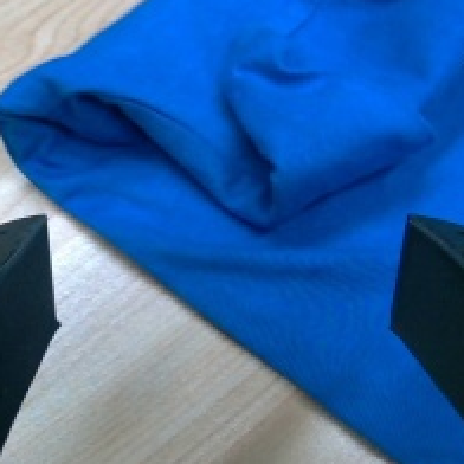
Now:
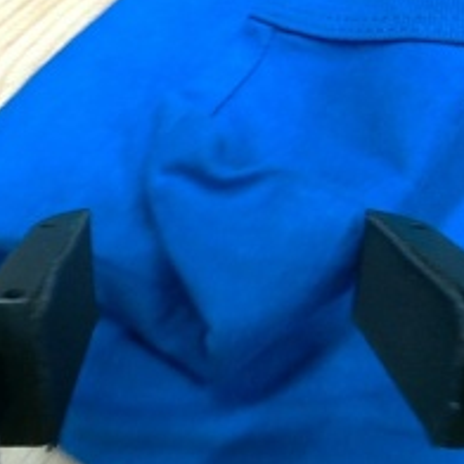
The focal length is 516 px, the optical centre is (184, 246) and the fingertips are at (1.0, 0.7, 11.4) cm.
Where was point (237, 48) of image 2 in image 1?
[296, 3]
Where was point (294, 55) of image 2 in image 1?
[342, 6]
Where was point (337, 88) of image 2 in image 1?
[375, 27]
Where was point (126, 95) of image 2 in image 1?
[210, 24]
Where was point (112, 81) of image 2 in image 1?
[199, 14]
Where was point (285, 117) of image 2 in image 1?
[333, 47]
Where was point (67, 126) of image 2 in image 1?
[166, 37]
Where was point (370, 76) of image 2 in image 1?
[401, 16]
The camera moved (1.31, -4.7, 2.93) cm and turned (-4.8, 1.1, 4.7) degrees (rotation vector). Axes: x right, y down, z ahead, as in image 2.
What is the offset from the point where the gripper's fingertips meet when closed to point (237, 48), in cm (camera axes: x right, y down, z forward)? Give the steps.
Match in image 1: (296, 3)
Lens distortion: small
With the camera's turn undone = (296, 3) rotated by (4.8, -1.1, -4.7) degrees = (268, -60)
Disparity in y = -60 - 48 = -108 px
Pixels from centre = -60 - 246 = -306 px
Depth = (focal length * move down - pixels from centre * move ahead) / disparity = (516 * (-4.7) - (-306) * 2.93) / (-108) = (-2425.2 - (-896.58)) / (-108) = -1528.62 / (-108) = 14.2 cm
Right of the camera = (x - centre x) * depth / focal length = (237 - 184) * 14.2 / 516 = 1.5 cm
Down from the camera = (y - centre y) * depth / focal length = (48 - 246) * 14.2 / 516 = -5.4 cm
From the fingertips = (right, down, depth) - fingertips = (1.5, -5.4, 14.2) - (1.0, 0.7, 11.4) = (0.5, -6.1, 2.8) cm
Is that point where the fingertips would close? no
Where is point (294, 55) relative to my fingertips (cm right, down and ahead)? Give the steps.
Match in image 1: (342, 6)
Lens distortion: small
With the camera's turn undone = (342, 6) rotated by (4.8, -1.1, -4.7) degrees = (315, -60)
Disparity in y = -60 - 55 = -115 px
Pixels from centre = -60 - 246 = -306 px
Depth = (focal length * move down - pixels from centre * move ahead) / disparity = (516 * (-4.7) - (-306) * 2.93) / (-115) = (-2425.2 - (-896.58)) / (-115) = -1528.62 / (-115) = 13.3 cm
Right of the camera = (x - centre x) * depth / focal length = (294 - 184) * 13.3 / 516 = 2.8 cm
Down from the camera = (y - centre y) * depth / focal length = (55 - 246) * 13.3 / 516 = -4.9 cm
From the fingertips = (right, down, depth) - fingertips = (2.8, -4.9, 13.3) - (1.0, 0.7, 11.4) = (1.8, -5.6, 1.9) cm
Is that point where the fingertips would close? no
